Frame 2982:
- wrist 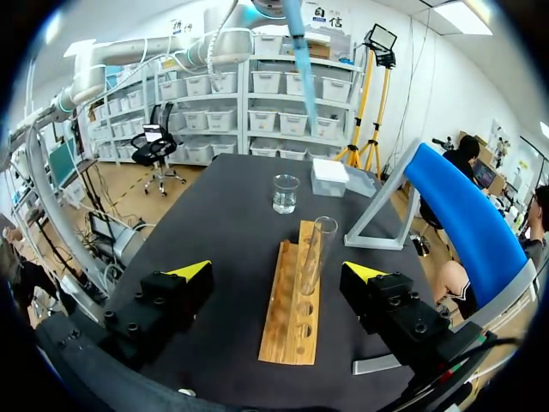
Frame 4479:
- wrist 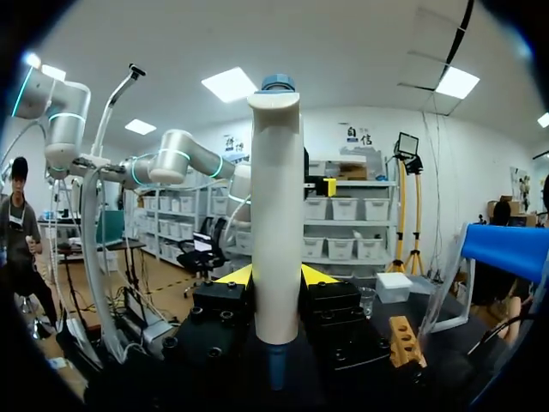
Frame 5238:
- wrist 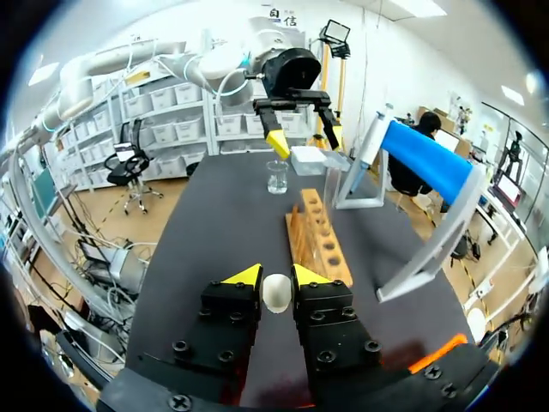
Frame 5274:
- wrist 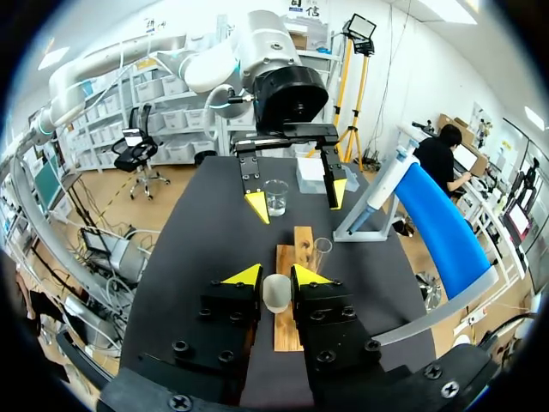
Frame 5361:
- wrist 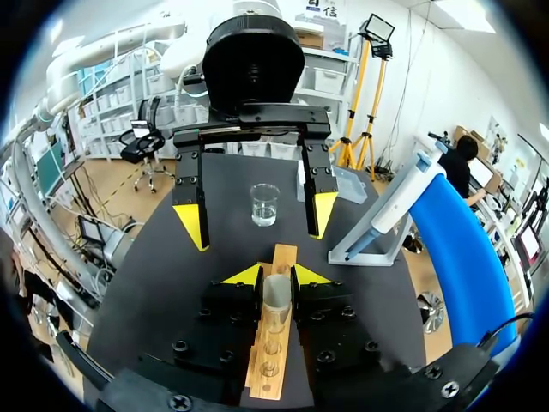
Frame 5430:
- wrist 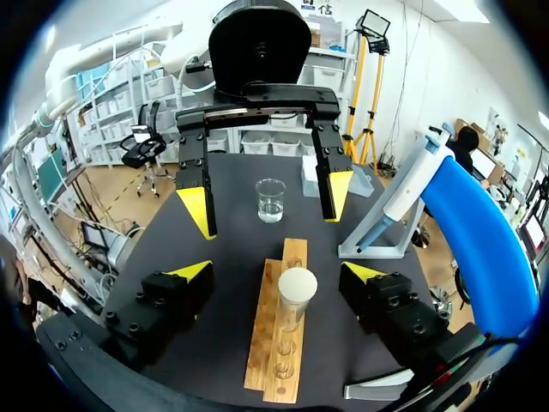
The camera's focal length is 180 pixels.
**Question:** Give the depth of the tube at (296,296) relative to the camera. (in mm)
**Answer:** It's about 88 millimetres away.

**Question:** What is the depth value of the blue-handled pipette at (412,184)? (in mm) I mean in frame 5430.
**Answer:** The depth is 174 millimetres.

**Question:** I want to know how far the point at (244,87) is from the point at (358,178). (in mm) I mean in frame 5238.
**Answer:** Best guess: 354 millimetres.

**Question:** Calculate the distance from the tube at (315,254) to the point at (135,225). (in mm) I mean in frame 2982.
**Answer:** The distance is about 1815 millimetres.

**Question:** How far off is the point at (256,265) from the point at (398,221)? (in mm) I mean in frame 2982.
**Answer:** Best guess: 430 millimetres.

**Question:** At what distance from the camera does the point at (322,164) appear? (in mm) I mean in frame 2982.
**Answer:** Its depth is about 581 millimetres.

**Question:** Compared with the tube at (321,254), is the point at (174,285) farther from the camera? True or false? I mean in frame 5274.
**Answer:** true

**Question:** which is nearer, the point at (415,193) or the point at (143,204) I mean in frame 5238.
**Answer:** It looks like the point at (415,193) is nearer.

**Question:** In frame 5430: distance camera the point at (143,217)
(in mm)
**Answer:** Somewhere near 1403 millimetres.

